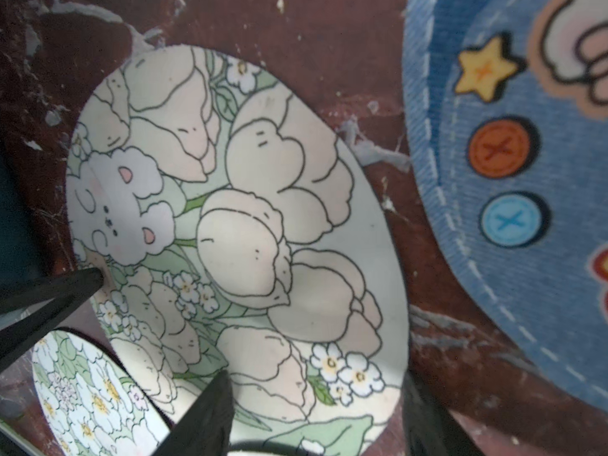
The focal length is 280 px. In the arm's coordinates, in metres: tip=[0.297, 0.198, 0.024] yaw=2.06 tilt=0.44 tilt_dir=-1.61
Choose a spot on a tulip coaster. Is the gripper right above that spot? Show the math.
Tulip coaster: pixel (245, 237)
Where the gripper would land: (329, 358)
Gap right in the image ≈ -0.034 m
Gap up in the image ≈ 0.041 m
Image right, in the arm's axes = (cos(yaw), sin(yaw)) = (cos(2.06), sin(2.06)) = (-0.470, 0.883)
Image up, in the arm's axes = (-sin(yaw), cos(yaw)) = (-0.883, -0.470)
Move = gap right × image right + gap up × image up = -0.034 × (-0.470, 0.883) + 0.041 × (-0.883, -0.470) = (-0.020, -0.049) m
Target = tip + move = (0.297, 0.198) + (-0.020, -0.049) = (0.277, 0.149) m
Distance to move = √((-0.020)² + (-0.049)²) = 0.053 m
Lined up (within 0.02 m)? 0.053 ≥ 0.02, so no
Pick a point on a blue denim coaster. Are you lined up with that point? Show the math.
Blue denim coaster: pixel (571, 194)
Where the gripper would land: (329, 358)
Gap right in the image ≈ 0.062 m
Gap up in the image ≈ 0.062 m
Image right, in the arm's axes = (cos(yaw), sin(yaw)) = (cos(2.06), sin(2.06)) = (-0.470, 0.883)
Image up, in the arm's axes = (-sin(yaw), cos(yaw)) = (-0.883, -0.470)
Move = gap right × image right + gap up × image up = 0.062 × (-0.470, 0.883) + 0.062 × (-0.883, -0.470) = (-0.084, 0.026) m
Target = tip + move = (0.297, 0.198) + (-0.084, 0.026) = (0.213, 0.224) m
Distance to move = √((-0.084)² + 0.026²) = 0.088 m
Lined up (within 0.02 m)? 0.088 ≥ 0.02, so no
